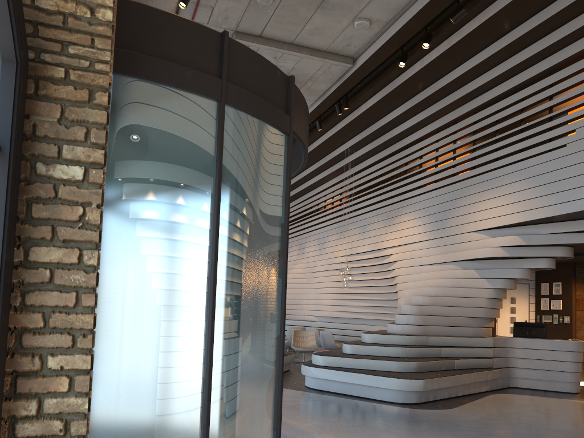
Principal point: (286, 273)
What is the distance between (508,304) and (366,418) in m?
6.78

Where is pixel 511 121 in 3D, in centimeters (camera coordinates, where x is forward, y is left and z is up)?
(883, -395, 267)

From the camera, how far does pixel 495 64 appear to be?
8.61 metres

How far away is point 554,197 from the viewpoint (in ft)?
25.7

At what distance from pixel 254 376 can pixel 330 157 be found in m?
12.2

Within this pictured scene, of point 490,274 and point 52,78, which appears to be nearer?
point 52,78

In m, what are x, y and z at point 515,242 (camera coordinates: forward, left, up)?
(8.66, -3.96, 0.53)

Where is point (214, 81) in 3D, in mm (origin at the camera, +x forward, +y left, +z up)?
(2680, 384, 1024)

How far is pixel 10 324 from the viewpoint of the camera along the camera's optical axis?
1957 mm

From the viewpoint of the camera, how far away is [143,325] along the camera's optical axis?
7.99ft

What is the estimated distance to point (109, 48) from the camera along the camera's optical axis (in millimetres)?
2060

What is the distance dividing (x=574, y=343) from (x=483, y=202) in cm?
294

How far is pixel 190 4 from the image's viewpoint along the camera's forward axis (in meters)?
8.15

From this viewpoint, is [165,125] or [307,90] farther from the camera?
[307,90]

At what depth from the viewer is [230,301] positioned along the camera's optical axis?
2.74m

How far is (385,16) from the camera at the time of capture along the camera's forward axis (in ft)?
27.2

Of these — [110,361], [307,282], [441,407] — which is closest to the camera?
[110,361]

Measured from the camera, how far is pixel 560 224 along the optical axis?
825 centimetres

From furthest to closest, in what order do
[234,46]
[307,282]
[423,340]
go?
1. [307,282]
2. [423,340]
3. [234,46]

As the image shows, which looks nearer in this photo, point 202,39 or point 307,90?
point 202,39

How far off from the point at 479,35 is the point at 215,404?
7844 mm

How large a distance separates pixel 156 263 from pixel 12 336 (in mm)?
734

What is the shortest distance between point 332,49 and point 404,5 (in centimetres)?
174
